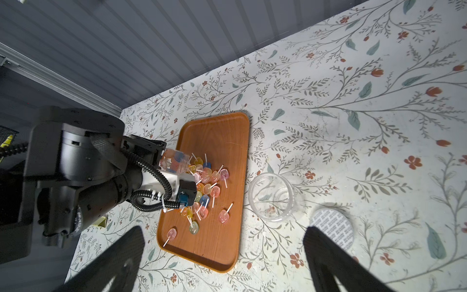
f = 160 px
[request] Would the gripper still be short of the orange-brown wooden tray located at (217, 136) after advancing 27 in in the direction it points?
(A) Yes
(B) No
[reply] B
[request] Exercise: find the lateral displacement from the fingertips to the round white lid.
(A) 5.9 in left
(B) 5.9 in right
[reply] B
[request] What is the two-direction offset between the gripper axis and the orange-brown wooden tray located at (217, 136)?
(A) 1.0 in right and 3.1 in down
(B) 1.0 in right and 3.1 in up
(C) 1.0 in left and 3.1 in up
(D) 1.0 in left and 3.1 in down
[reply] D
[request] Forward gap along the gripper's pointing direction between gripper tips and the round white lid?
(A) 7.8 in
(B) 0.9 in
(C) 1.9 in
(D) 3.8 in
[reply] D
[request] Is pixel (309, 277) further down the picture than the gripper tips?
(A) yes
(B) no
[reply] A
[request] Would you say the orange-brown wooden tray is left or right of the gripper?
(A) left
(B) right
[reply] A
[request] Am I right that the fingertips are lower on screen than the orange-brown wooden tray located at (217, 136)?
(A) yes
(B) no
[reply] A
